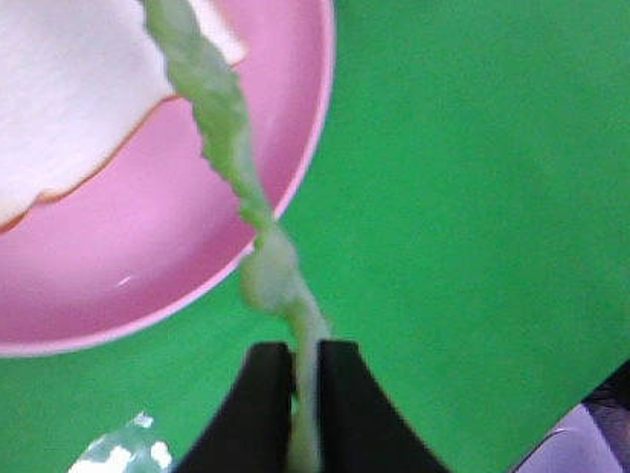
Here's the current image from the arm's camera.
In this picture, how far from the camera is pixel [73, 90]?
25.2 cm

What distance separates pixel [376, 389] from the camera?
10.1 cm

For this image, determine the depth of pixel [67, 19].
24.9 cm

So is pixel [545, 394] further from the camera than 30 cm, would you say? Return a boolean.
true

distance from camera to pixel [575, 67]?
38.9 cm

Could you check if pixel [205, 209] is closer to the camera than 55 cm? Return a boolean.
true

